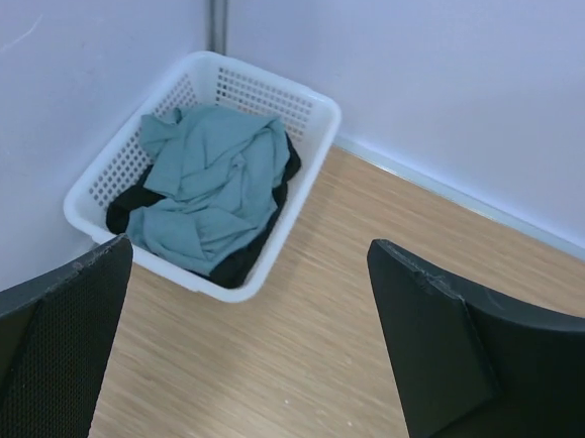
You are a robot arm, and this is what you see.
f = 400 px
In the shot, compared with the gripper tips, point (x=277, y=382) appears lower.
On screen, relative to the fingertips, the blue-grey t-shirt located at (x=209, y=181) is higher.
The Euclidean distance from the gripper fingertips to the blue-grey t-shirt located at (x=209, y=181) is 43.6 centimeters.
